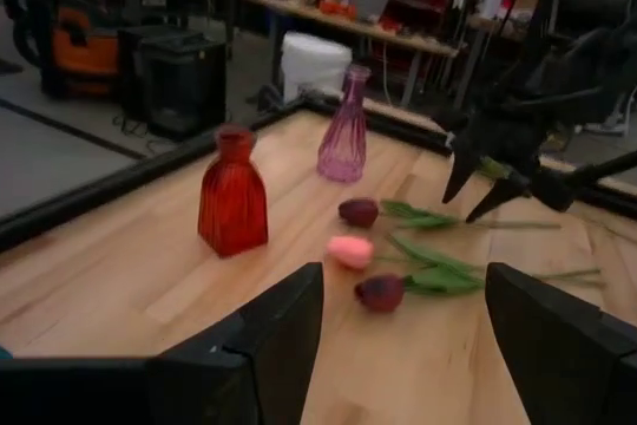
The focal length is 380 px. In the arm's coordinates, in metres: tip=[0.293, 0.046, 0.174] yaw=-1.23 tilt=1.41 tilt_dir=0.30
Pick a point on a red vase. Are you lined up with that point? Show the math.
Red vase: pixel (234, 195)
Where the gripper would land if lowered vertically: below the picture
Error right in the picture ≈ -0.111 m
Error up in the picture ≈ 0.211 m
Picture right, in the arm's axes = (cos(yaw), sin(yaw)) = (cos(-1.23), sin(-1.23)) = (0.334, -0.942)
Picture up, in the arm's axes = (-sin(yaw), cos(yaw)) = (0.942, 0.334)
Move = error right × picture right + error up × picture up = -0.111 × (0.334, -0.942) + 0.211 × (0.942, 0.334) = (0.162, 0.175) m
Goal = tip + move = (0.293, 0.046) + (0.162, 0.175) = (0.455, 0.221) m
Distance to move = √(0.162² + 0.175²) = 0.238 m
Lined up (within 0.02 m)? 0.238 ≥ 0.02, so no
